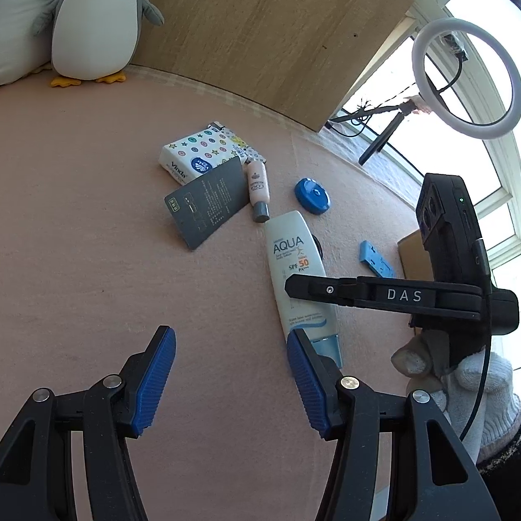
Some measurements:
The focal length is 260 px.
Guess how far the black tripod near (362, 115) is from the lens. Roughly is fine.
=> 17 inches
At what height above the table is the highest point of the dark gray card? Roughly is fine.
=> 1 inch
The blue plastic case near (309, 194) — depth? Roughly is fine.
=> 11 inches
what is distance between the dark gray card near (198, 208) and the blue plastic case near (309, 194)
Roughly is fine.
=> 6 inches
